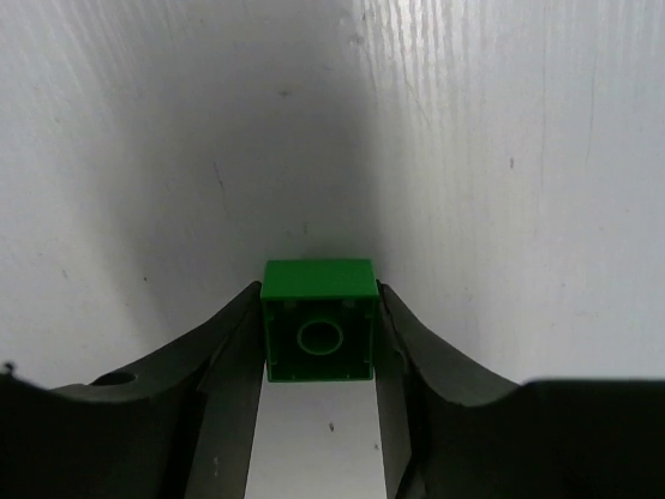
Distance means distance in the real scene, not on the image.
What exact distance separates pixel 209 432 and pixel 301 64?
0.092 metres

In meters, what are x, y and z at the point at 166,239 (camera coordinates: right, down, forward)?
(-0.051, -0.003, 0.146)

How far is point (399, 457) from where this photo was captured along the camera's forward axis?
0.269 ft

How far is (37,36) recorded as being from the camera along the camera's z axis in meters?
0.119

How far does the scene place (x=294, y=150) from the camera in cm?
13.4

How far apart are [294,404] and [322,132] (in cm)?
10.5

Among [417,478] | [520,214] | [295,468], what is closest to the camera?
[417,478]

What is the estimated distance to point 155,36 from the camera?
11.9 cm

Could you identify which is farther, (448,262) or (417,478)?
(448,262)

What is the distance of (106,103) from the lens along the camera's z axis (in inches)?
5.00

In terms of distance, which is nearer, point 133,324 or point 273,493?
point 133,324

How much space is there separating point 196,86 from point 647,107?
0.127 meters

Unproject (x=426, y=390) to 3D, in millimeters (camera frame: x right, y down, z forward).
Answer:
(14, 21, 69)

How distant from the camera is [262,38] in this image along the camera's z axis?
12.0 cm

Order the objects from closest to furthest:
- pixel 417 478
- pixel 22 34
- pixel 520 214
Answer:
pixel 417 478
pixel 22 34
pixel 520 214

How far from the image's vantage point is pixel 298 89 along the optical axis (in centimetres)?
12.7

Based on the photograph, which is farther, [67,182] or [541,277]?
[541,277]

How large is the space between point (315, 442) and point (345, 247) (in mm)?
89

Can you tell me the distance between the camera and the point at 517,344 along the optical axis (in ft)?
0.559

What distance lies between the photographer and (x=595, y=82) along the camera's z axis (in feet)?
0.418

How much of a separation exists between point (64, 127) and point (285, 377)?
3.70 inches

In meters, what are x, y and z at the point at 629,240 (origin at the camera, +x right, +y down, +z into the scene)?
(0.098, -0.003, 0.151)

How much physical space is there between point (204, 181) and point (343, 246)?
4.7cm
